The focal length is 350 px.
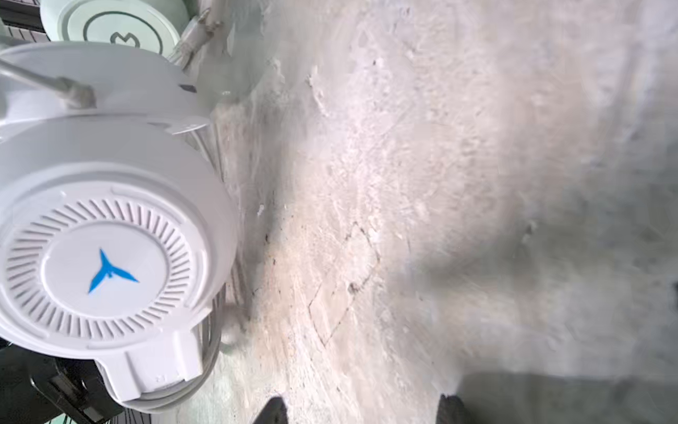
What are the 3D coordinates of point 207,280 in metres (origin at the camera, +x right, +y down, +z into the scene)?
(-0.058, 0.029, 0.162)

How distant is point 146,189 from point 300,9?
0.10 meters

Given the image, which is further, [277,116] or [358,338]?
[277,116]

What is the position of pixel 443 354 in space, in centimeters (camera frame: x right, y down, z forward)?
(2.9, 3.7, 9.6)

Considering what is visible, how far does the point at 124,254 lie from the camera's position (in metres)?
0.15

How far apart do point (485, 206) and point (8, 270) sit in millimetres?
165

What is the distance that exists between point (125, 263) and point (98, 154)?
4.2 centimetres

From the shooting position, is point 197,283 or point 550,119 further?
point 197,283

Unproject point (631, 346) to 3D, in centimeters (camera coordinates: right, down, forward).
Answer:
(5.3, 2.3, 6.0)

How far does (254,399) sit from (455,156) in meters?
0.20

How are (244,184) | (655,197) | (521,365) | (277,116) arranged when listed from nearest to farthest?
(655,197)
(521,365)
(277,116)
(244,184)

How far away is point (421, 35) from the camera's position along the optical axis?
0.10m

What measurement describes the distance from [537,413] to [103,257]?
15.5cm

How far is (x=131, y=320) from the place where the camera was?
0.528 ft

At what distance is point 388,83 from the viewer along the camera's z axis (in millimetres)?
113

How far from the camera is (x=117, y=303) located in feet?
0.51

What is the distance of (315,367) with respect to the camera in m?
0.16

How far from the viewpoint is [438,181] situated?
3.79 inches

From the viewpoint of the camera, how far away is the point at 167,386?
0.20m

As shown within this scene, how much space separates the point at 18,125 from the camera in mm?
137

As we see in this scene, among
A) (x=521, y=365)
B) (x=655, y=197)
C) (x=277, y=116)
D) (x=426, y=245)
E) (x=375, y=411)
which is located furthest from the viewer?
(x=277, y=116)

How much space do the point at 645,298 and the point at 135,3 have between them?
32.6 cm

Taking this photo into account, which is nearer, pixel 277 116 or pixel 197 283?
pixel 197 283
